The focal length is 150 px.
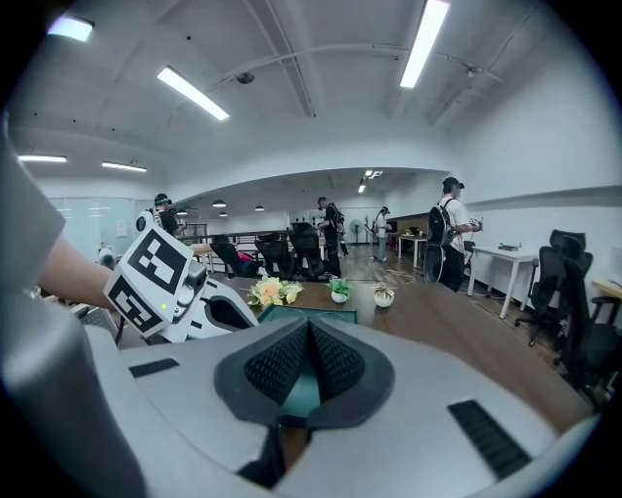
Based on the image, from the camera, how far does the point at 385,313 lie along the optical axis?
1.458 ft

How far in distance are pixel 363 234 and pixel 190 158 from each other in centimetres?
623.0

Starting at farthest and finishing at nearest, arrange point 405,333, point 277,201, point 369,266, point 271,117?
point 277,201
point 369,266
point 271,117
point 405,333

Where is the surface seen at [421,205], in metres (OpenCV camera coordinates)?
(3.070, -1.191, 3.450)

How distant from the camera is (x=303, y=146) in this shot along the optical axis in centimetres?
255.2

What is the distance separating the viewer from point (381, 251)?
417.6 cm

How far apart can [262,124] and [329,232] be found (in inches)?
110.67

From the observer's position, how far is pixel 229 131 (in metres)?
2.701

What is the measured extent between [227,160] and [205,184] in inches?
34.16

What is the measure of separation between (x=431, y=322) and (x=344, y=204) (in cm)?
539.2

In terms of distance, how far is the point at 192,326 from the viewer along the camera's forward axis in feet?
0.416

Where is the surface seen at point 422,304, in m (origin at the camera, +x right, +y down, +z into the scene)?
(0.416, 0.212, 0.458)

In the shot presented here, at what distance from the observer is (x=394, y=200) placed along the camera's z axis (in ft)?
16.003

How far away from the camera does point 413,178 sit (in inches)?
142.39

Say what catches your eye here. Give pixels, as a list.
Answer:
- green container (321,315)

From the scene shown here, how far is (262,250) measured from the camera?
2.064 meters

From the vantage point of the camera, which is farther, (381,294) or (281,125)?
(281,125)

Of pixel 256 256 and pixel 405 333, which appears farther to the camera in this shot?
pixel 256 256
